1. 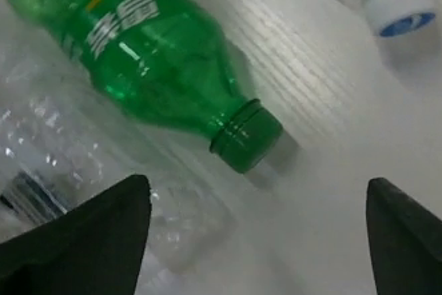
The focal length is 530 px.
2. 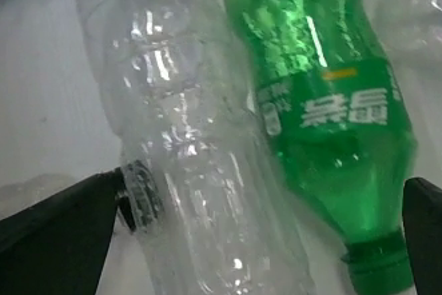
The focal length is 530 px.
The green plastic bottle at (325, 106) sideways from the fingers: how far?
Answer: 2.4 cm to the right
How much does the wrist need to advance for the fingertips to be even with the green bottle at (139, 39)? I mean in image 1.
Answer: 8.7 cm
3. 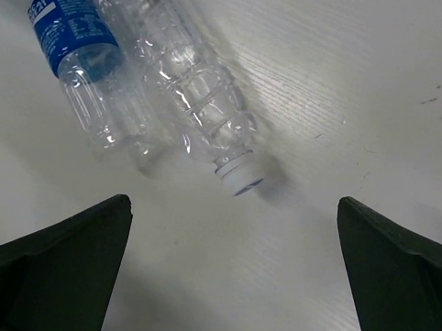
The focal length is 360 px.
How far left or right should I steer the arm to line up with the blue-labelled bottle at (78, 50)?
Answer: 13.6 cm to the left
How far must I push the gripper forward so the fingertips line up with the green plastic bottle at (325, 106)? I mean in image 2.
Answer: 5.5 cm
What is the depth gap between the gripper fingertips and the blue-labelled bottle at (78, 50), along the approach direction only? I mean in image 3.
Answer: 17.8 cm
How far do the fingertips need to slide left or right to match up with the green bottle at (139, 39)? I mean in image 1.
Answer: 5.2 cm to the left
